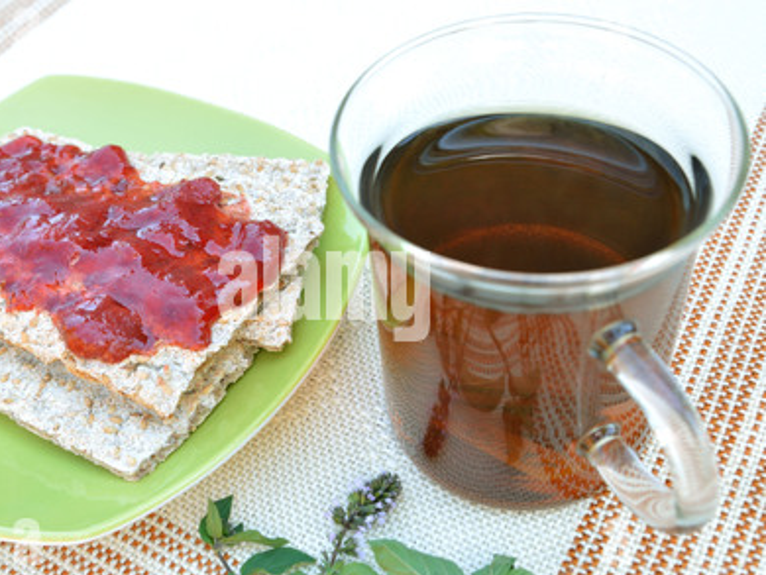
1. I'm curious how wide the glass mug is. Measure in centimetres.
7.0
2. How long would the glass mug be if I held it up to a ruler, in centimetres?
10.7
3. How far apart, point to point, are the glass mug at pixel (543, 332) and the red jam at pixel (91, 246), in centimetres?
13.6
